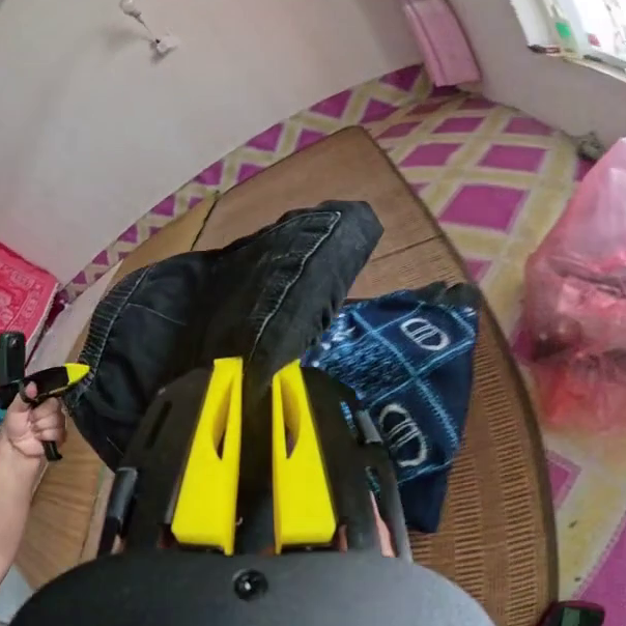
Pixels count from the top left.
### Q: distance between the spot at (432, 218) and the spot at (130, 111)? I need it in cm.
It's about 282cm.

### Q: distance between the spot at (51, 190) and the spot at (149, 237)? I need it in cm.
It's about 144cm.

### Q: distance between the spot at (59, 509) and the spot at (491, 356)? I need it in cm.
It's about 188cm.

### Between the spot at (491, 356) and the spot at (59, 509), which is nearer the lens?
The spot at (491, 356) sits closer.

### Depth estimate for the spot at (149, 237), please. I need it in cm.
It's about 301cm away.

